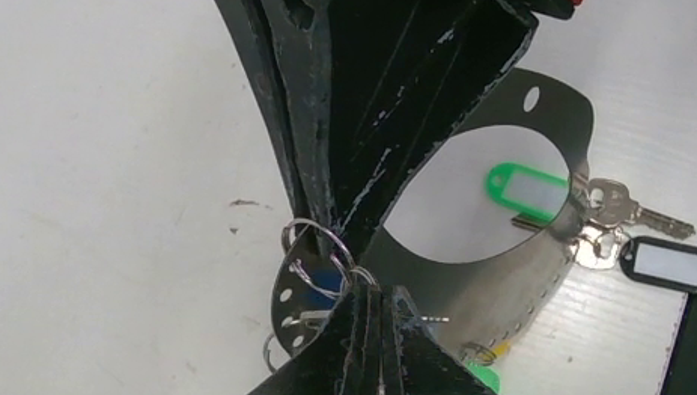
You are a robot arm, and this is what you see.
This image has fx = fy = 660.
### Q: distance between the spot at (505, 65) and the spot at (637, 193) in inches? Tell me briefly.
I get 7.2 inches.

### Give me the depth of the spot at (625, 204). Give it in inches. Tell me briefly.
12.2 inches, roughly.

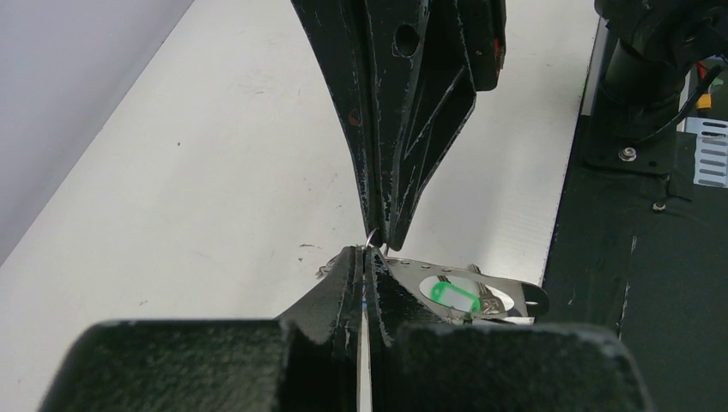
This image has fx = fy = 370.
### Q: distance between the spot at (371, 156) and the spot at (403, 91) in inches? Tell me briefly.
I get 1.1 inches.

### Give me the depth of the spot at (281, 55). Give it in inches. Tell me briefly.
22.1 inches, roughly.

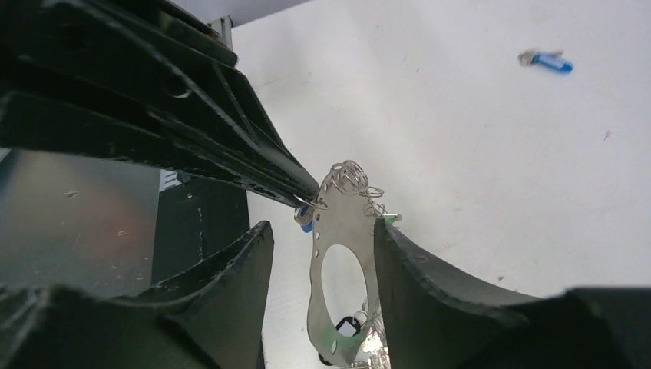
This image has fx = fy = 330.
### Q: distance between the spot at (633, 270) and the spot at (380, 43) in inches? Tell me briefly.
I get 16.8 inches.

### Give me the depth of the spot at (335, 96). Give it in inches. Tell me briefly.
18.9 inches, roughly.

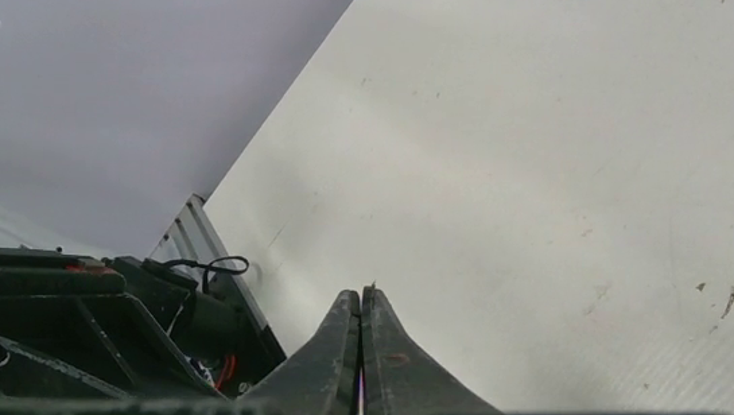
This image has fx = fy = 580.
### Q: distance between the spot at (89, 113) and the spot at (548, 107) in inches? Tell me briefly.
I get 22.6 inches.

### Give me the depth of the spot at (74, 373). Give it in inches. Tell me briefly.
7.1 inches, roughly.

